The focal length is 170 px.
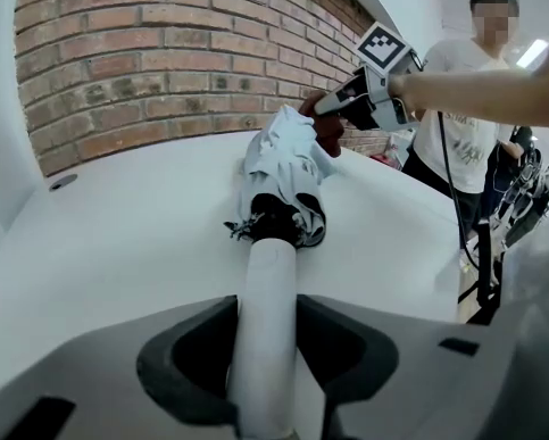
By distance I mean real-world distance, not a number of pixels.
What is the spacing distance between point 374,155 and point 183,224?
69.00 inches

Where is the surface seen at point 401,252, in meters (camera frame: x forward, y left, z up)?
(0.179, -0.151, -0.040)

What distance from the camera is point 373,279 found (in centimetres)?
15.0

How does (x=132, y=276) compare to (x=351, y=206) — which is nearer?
(x=132, y=276)

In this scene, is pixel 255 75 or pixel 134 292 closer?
pixel 134 292

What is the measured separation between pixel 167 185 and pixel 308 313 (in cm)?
25.5

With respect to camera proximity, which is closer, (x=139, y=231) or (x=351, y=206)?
(x=139, y=231)

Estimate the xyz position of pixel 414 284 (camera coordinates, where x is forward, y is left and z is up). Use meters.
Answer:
(0.146, -0.143, -0.068)

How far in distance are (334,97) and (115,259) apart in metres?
0.38

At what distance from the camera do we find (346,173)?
0.34 metres

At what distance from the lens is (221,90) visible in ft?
1.35

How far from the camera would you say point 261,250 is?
11.0cm

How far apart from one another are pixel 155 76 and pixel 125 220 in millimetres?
381

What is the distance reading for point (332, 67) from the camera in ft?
2.03

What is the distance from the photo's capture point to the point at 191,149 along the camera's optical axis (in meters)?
0.36

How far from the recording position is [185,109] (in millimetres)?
381

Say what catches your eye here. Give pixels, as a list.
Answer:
- canopy (287, 160)

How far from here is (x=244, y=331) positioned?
0.281 ft
